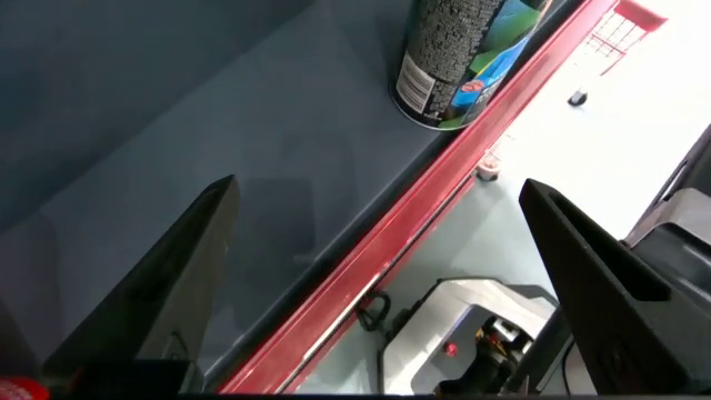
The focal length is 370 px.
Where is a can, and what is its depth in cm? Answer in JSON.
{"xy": [468, 35], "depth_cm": 16.7}
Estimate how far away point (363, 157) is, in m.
0.227
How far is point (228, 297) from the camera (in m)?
0.195
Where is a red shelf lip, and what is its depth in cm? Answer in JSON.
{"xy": [268, 371], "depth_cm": 19.4}
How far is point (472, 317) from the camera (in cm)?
95.9
